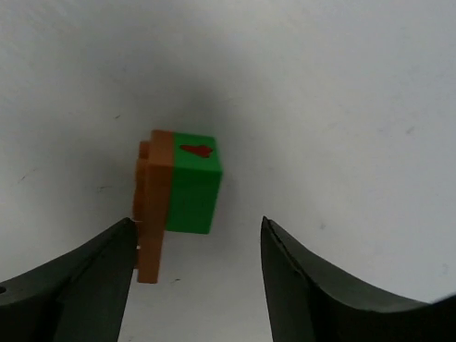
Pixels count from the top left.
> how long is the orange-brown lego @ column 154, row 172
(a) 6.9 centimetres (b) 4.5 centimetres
a
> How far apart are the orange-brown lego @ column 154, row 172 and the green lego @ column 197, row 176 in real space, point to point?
1.6 centimetres
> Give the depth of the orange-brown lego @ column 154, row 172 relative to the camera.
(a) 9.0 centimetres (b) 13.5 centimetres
b
